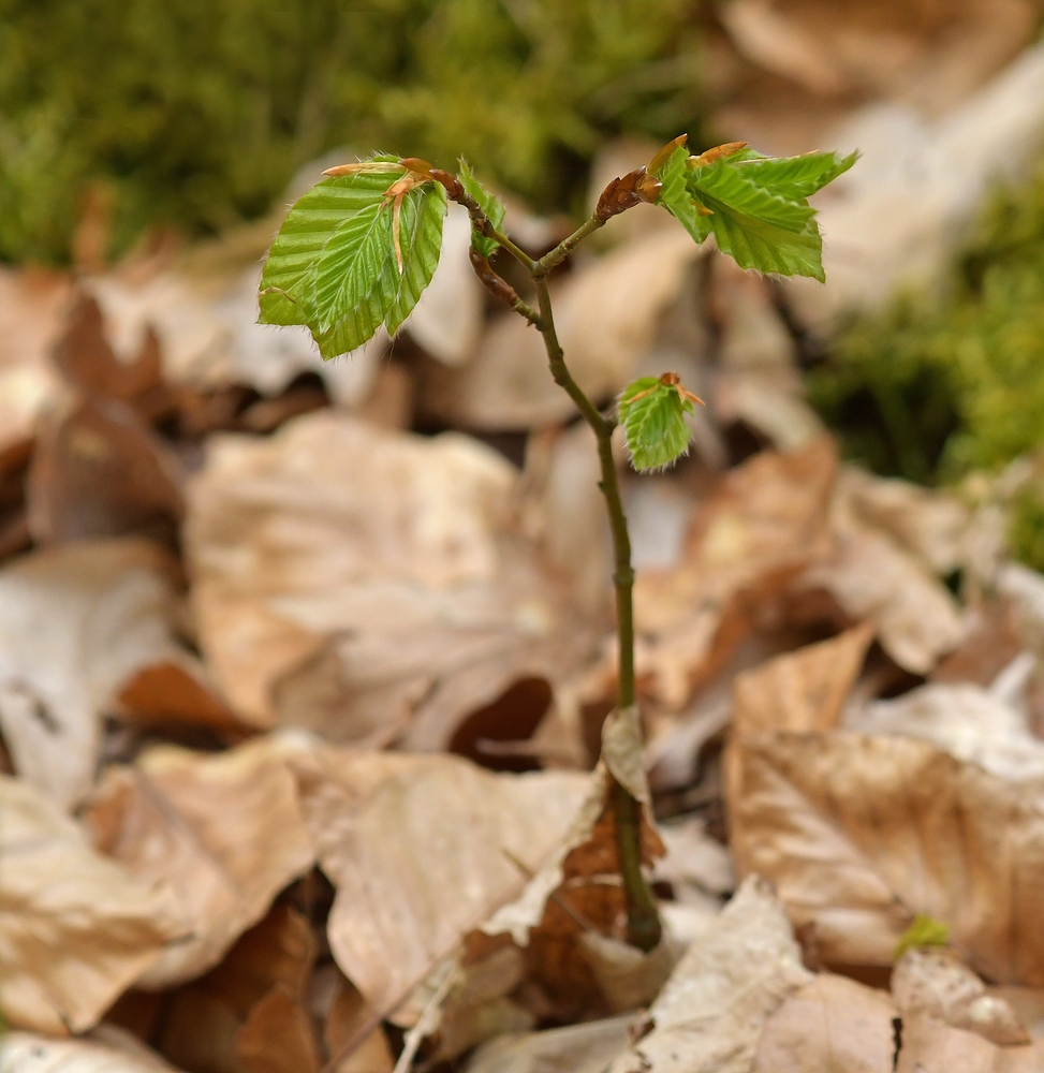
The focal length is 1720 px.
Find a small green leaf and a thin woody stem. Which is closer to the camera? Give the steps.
Small green leaf: at (352, 255), depth ≈ 25.5 cm
Thin woody stem: at (621, 542), depth ≈ 30.9 cm
Depths: 25.5 < 30.9
Answer: small green leaf
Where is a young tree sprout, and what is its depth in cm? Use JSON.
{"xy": [395, 263], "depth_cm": 25.6}
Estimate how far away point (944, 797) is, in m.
0.361
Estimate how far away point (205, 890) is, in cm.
40.0
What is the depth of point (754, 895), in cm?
35.5
